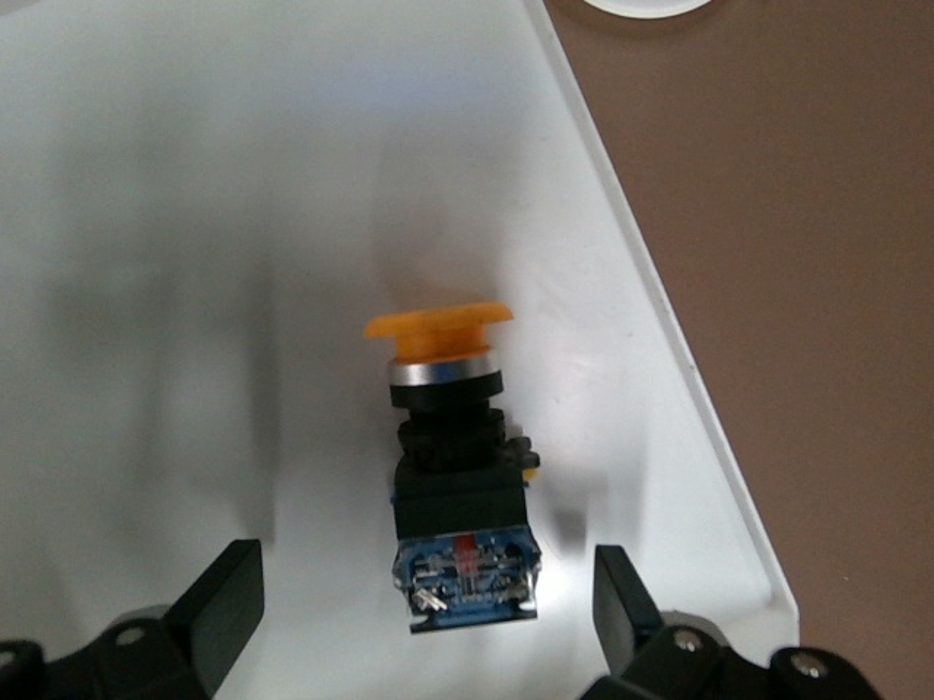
(1) Find: distance between gripper tips and the button near (450, 467).
Solution: roughly 3.9 centimetres
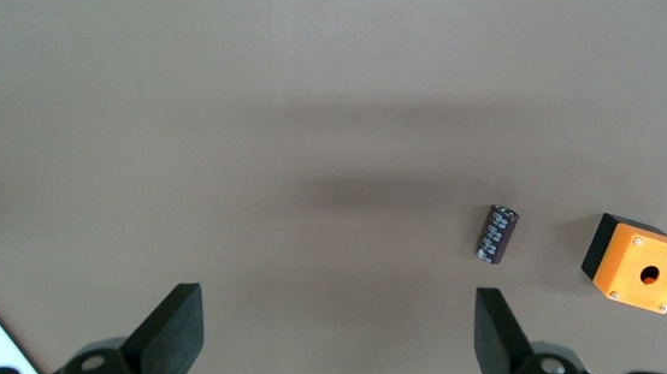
(2) Find: distance between gripper tips and the dark small cylinder near (499, 232).
Solution: roughly 38.8 centimetres
